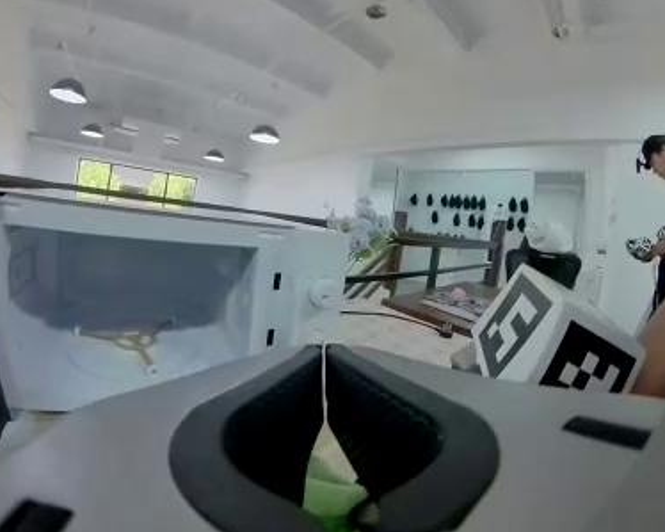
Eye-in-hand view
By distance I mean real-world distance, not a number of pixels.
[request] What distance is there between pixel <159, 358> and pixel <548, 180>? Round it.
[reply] Roughly 498 cm.
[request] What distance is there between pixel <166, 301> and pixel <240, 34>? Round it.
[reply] Roughly 403 cm.
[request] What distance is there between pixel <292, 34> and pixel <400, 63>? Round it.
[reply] Roughly 167 cm.
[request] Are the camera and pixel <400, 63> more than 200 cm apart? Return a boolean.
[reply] True
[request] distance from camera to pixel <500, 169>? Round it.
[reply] Roughly 401 cm.
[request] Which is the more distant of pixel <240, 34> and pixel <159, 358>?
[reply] Pixel <240, 34>.
